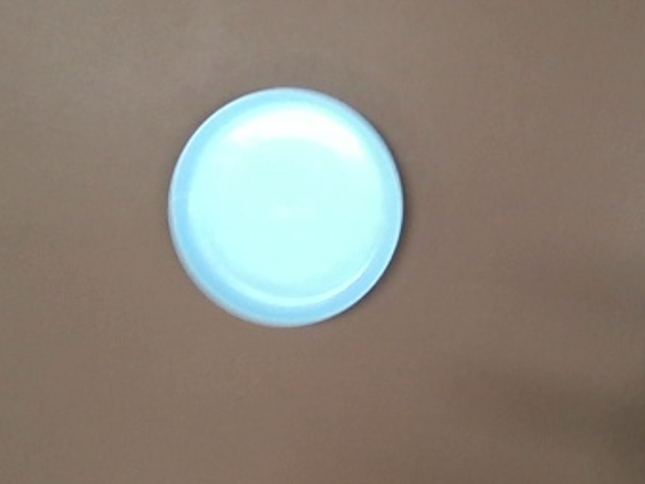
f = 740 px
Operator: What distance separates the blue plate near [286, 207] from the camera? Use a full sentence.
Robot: The image puts the blue plate near [286, 207] at a depth of 59.3 centimetres.
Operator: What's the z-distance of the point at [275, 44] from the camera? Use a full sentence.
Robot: Along the camera's viewing axis, the point at [275, 44] is 59.2 centimetres out.
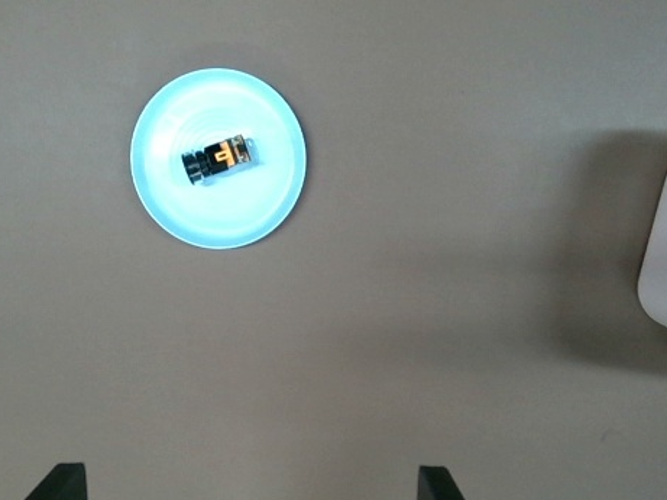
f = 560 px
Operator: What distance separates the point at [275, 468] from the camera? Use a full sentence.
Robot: The image puts the point at [275, 468] at a depth of 64.7 centimetres.
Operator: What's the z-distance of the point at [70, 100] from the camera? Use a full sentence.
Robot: Along the camera's viewing axis, the point at [70, 100] is 59.0 centimetres out.
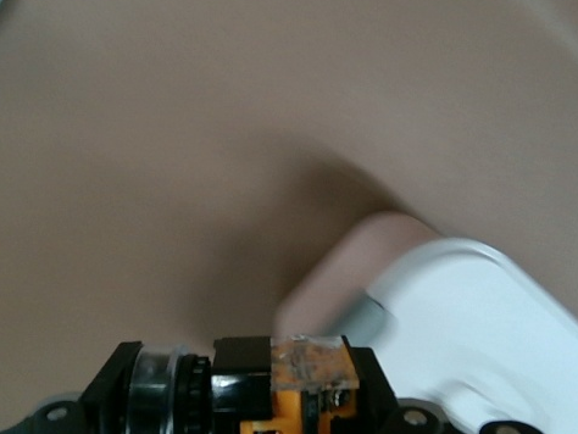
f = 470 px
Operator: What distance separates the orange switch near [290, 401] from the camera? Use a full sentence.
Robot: The image puts the orange switch near [290, 401] at a depth of 12.1 centimetres.
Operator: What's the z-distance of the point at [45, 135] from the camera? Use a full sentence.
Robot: Along the camera's viewing axis, the point at [45, 135] is 41.3 centimetres out.
